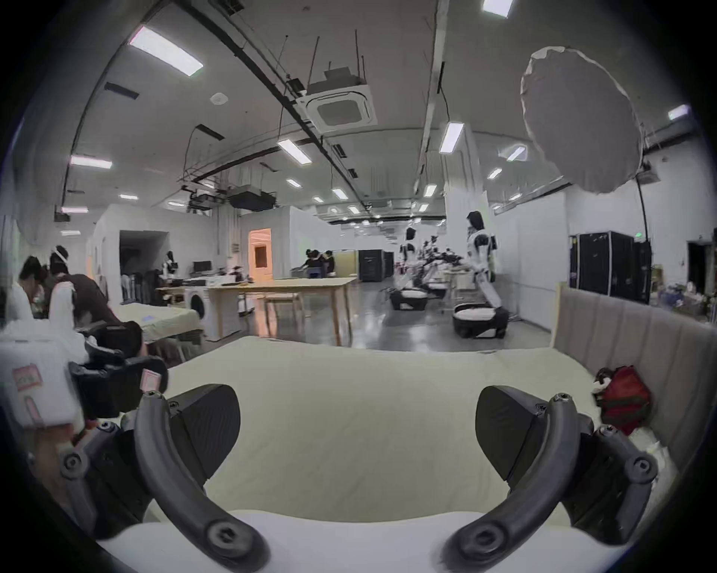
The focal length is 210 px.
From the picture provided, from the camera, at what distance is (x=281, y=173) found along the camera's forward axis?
7.83 meters

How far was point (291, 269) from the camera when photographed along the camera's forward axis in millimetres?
7097

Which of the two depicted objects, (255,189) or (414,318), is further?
(255,189)

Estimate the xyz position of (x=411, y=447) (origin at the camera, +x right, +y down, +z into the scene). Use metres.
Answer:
(0.141, 0.428, 0.448)

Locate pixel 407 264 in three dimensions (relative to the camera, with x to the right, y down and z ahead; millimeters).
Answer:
(891, -416, 3804)

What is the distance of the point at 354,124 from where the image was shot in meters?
2.85

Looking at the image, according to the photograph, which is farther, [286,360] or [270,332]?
[270,332]

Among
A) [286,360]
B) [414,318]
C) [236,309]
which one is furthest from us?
[414,318]

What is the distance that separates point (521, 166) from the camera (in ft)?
18.24

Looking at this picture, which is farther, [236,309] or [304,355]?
[236,309]

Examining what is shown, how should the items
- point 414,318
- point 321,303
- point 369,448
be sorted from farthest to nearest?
1. point 321,303
2. point 414,318
3. point 369,448

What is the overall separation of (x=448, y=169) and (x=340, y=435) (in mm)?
6608

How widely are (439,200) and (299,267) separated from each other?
620.4 centimetres

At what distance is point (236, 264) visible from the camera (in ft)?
23.71

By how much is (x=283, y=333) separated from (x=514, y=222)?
12.910ft

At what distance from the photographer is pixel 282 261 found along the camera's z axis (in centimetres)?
714.8

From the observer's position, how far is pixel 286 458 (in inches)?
16.11

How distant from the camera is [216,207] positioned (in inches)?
255.95

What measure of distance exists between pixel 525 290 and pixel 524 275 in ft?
0.77

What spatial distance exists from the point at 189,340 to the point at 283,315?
2.25m

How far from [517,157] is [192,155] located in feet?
35.77

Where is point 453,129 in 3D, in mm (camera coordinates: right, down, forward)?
(1765, -2930, 2971)

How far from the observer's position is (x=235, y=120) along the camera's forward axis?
356.6cm
